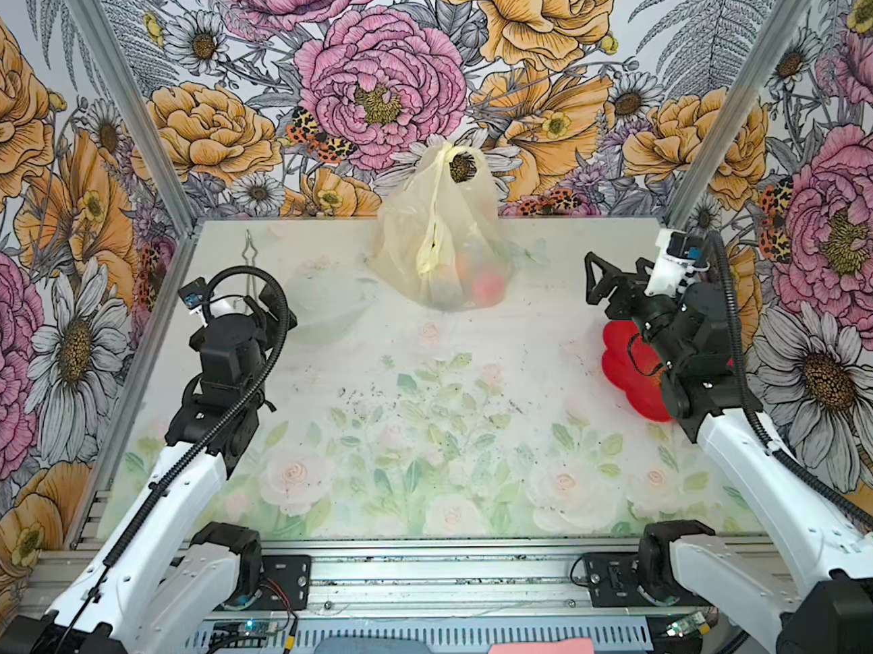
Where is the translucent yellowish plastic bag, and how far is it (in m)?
(441, 240), 0.931 m
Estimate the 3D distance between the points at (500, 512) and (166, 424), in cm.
59.9
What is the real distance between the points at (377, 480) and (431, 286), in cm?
36.5
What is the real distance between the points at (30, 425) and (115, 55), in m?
0.646
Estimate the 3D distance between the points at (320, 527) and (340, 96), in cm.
78.5
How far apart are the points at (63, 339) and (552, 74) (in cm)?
98.7
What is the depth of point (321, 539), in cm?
81.1
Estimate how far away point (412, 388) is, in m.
0.960
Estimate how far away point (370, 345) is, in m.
1.021
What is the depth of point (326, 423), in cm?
92.1
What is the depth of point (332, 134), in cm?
109.6
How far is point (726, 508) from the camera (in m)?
0.826
